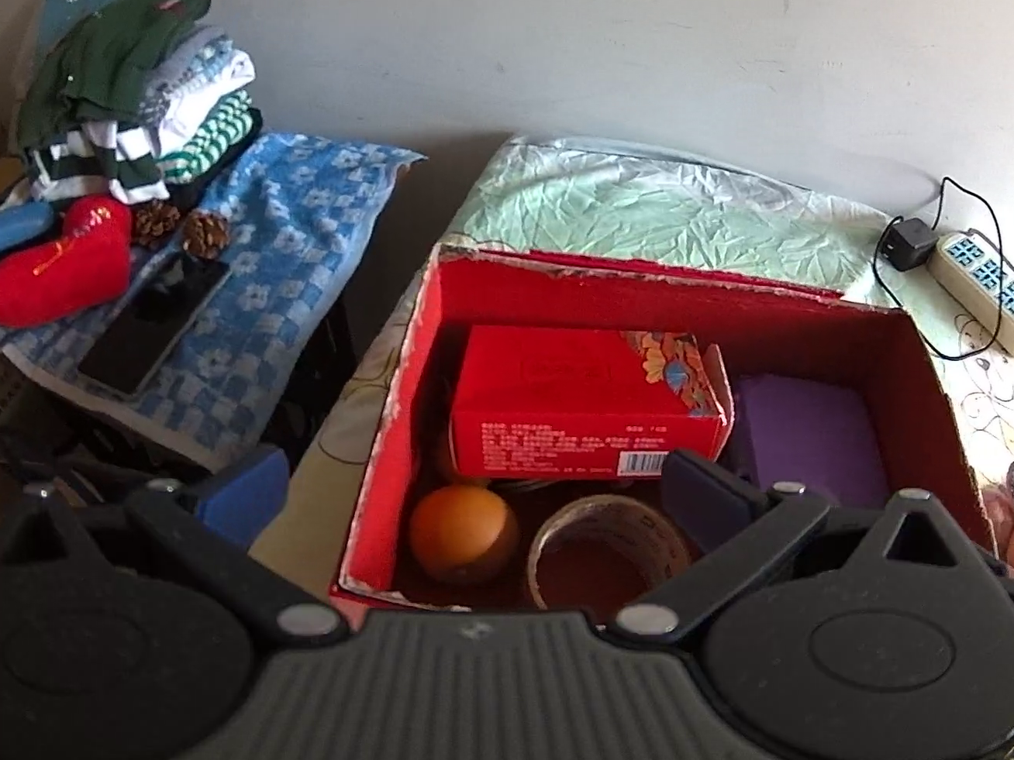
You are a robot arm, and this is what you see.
Which would a tape measure from the camera show a bigger reading for, the power strip at (964, 266) or the tape roll at (624, 525)?
the power strip
Which side of the image has the power strip at (964, 266) in it, right or left?
right
Sorting detections by x descending, would the power strip at (964, 266) come before or after an object sitting exactly at the image centre?
before
Rotate the picture 270 degrees clockwise. Does the purple block at (796, 431) end up above or below the tape roll at (624, 525)?
above
Wedging a spacer between the tape roll at (624, 525) and the purple block at (796, 431), should it be placed just right or left of the purple block at (796, 431) in the image?
left
